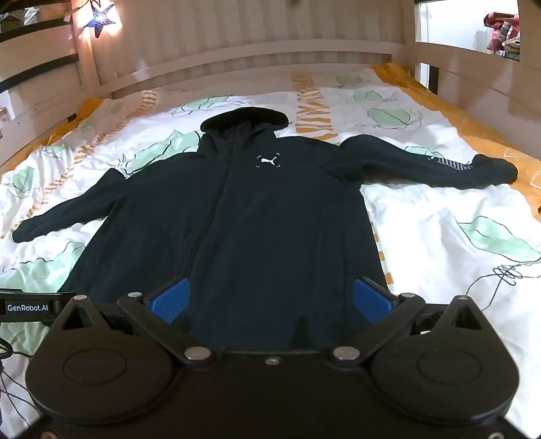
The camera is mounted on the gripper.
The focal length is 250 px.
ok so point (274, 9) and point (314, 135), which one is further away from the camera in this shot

point (274, 9)

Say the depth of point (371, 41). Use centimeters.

95.5

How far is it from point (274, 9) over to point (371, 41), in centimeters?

51.5

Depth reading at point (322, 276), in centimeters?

22.6

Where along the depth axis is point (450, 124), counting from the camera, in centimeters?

49.0

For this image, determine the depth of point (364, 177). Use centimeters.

36.4

